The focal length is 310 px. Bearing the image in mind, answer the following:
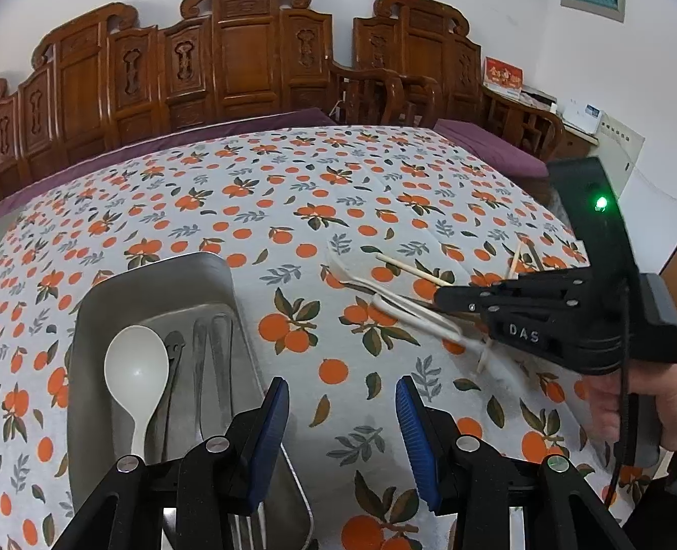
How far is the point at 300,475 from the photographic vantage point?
15.7 centimetres

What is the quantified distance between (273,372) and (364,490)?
10.2 centimetres

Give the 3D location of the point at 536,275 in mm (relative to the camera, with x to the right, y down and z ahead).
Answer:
(150, -3, 203)

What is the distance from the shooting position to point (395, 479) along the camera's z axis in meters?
0.158

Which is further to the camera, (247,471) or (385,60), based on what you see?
(385,60)

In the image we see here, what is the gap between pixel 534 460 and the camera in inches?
6.40

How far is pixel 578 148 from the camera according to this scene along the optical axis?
119.5cm

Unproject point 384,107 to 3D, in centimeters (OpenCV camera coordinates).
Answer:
(13.1, -49.1, 81.2)

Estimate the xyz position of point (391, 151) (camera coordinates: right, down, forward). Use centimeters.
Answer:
(9.8, -23.7, 55.7)

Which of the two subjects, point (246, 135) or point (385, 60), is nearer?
point (246, 135)

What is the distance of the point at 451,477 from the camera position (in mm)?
63

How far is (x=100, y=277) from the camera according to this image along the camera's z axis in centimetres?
26.8

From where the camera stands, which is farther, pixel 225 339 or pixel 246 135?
pixel 246 135

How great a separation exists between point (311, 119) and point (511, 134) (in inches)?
36.45

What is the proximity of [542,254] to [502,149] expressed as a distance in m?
0.886

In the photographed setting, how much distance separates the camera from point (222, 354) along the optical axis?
0.214 metres

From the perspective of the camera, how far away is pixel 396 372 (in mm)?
217

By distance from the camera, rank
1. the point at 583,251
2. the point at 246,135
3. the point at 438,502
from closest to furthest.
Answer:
the point at 438,502
the point at 583,251
the point at 246,135

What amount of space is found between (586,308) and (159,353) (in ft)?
0.880

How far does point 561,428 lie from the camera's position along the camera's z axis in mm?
180

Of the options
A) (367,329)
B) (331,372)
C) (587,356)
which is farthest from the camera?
(367,329)

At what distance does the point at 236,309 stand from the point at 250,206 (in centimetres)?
17.9

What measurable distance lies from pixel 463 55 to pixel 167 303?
1714 mm
